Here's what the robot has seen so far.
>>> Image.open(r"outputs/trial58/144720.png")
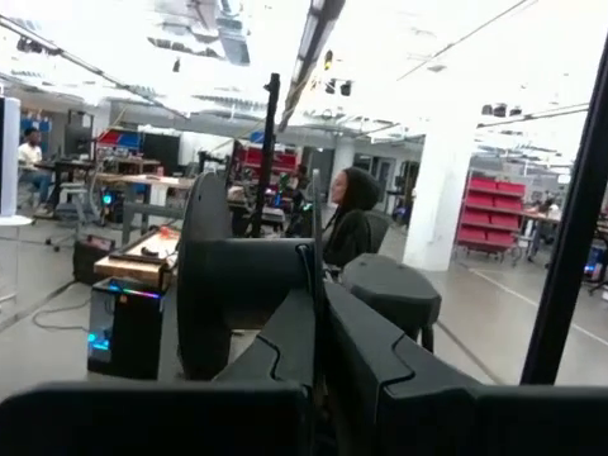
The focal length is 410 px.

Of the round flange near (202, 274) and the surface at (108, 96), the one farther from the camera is the surface at (108, 96).
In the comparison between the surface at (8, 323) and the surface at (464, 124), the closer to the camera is the surface at (8, 323).
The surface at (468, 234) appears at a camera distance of 585 cm.
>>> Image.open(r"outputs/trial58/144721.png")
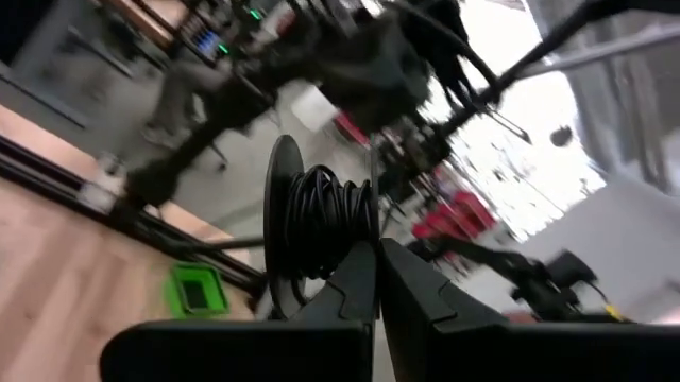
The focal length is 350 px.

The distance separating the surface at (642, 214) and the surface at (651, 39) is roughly 331 cm.
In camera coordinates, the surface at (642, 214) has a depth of 304 cm.
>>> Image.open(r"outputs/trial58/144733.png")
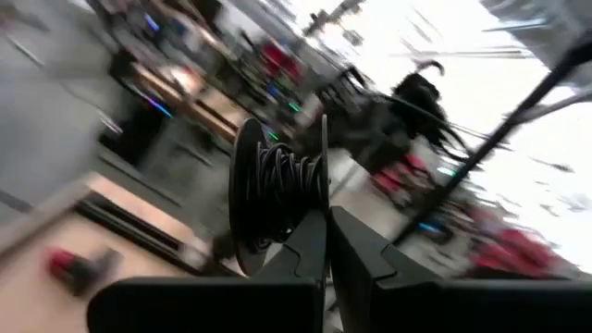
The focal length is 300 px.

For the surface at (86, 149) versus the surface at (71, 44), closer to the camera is the surface at (86, 149).
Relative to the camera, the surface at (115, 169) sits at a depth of 218 cm.
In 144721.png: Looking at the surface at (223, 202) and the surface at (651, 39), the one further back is the surface at (223, 202).
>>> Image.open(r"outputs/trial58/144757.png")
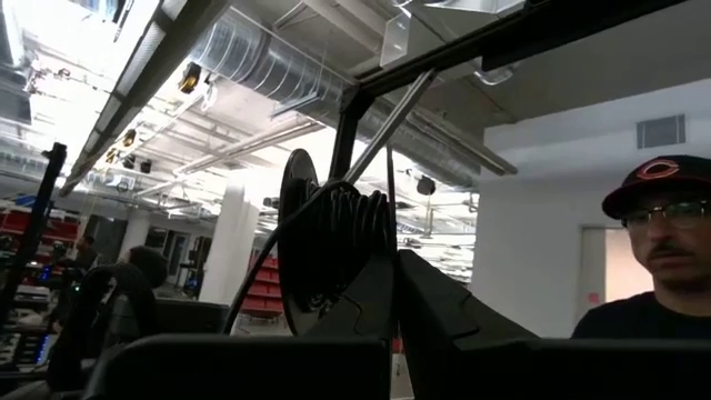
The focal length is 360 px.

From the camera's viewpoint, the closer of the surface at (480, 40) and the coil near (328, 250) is the coil near (328, 250).
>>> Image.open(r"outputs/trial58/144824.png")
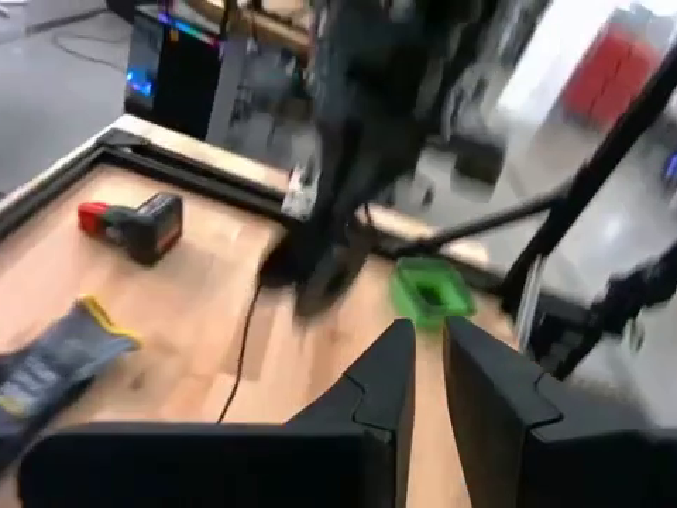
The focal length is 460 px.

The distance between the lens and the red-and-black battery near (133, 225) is 57 cm.
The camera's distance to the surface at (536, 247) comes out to 77 cm.
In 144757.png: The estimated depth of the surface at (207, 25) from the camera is 155 cm.
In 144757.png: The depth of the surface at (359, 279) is 8 cm.
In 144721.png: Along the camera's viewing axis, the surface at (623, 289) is 291 cm out.
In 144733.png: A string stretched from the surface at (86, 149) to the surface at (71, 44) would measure 205 cm.
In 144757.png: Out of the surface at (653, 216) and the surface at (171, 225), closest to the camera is the surface at (653, 216).
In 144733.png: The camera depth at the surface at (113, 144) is 231 cm.
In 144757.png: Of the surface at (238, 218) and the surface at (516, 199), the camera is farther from the surface at (238, 218).
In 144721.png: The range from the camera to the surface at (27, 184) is 60 cm.
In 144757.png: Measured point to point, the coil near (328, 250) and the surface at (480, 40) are 54 cm apart.
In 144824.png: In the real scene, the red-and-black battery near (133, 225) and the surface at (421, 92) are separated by 42 cm, point to point.
